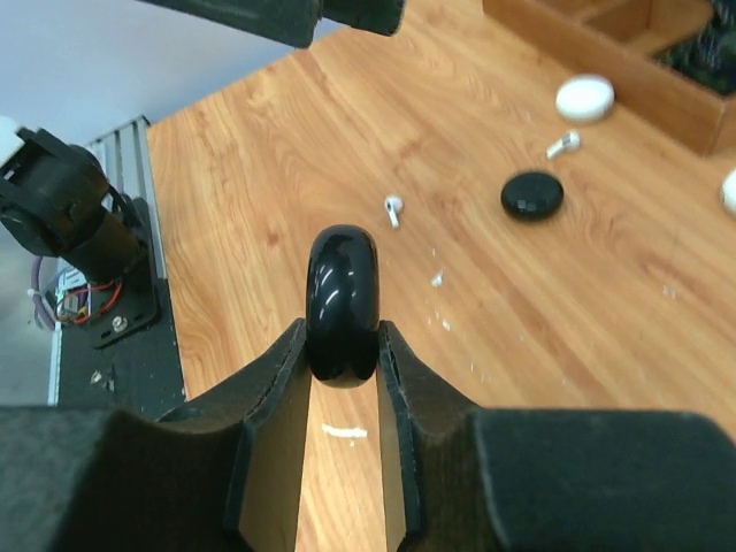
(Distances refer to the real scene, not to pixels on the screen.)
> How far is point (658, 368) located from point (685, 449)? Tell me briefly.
Somewhere around 29.5 centimetres.
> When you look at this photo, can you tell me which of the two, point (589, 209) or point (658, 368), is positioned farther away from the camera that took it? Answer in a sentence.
I'd go with point (589, 209).
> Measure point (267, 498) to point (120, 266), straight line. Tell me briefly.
Around 43.6 centimetres.
